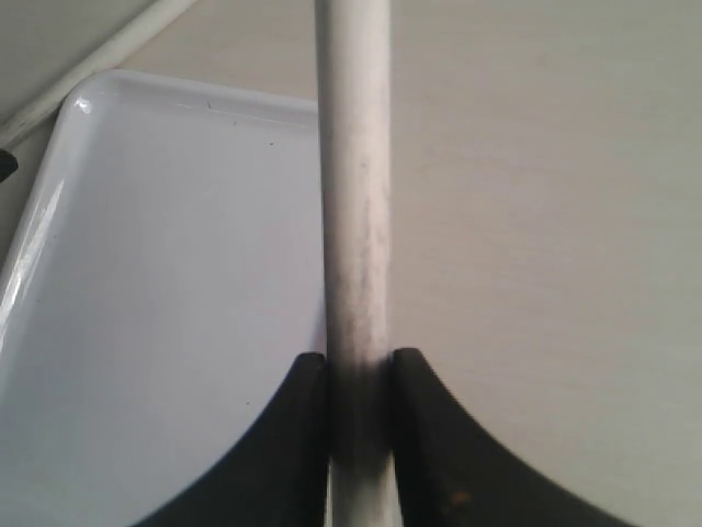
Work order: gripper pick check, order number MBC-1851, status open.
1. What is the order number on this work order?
The order number is MBC-1851.
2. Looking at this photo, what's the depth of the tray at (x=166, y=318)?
11.6 inches
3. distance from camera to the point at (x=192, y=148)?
12.7 inches
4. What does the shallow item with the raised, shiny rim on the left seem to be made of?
It seems to be made of smooth, glossy plastic.
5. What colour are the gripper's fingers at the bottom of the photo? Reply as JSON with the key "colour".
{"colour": "black"}
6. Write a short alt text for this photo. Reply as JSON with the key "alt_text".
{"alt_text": "A gripper holding a pale rod upright in the frame, with a shallow tray to the left on a plain surface."}
